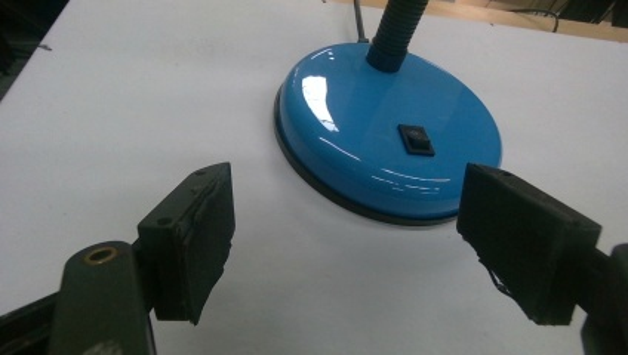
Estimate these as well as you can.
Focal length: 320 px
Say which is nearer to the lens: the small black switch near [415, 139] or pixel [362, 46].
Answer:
small black switch near [415, 139]
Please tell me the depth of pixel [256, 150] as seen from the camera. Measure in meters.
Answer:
0.177
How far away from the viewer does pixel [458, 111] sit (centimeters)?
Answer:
19.6
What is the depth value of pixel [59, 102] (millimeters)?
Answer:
172
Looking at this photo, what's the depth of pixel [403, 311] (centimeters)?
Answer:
13.6
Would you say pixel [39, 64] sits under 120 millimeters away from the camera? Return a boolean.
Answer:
false
